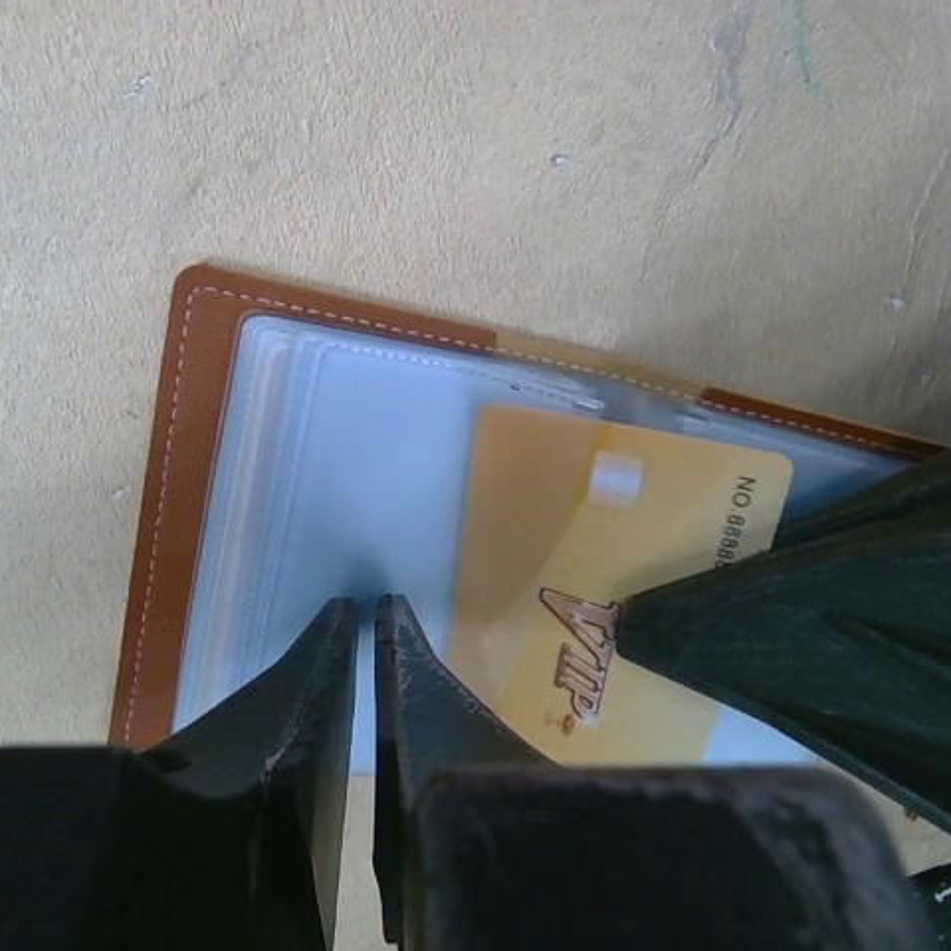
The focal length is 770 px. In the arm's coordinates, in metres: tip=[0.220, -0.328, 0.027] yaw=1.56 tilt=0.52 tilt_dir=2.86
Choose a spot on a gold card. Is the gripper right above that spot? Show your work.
Gold card: pixel (589, 514)
Spot straight below the gripper: (358, 581)
Gap right in the image ≈ 0.043 m
Gap up in the image ≈ 0.019 m
Image right, in the arm's axes = (cos(yaw), sin(yaw)) = (cos(1.56), sin(1.56)) = (0.011, 1.000)
Image up, in the arm's axes = (-sin(yaw), cos(yaw)) = (-1.000, 0.011)
Move = gap right * image right + gap up * image up = 0.043 * (0.011, 1.000) + 0.019 * (-1.000, 0.011) = (-0.019, 0.043) m
New position = tip + move = (0.220, -0.328) + (-0.019, 0.043) = (0.201, -0.285) m
Distance to move = sqrt((-0.019)^2 + 0.043^2) = 0.047 m
Lined up (within 0.02 m)? 0.047 >= 0.02, so no
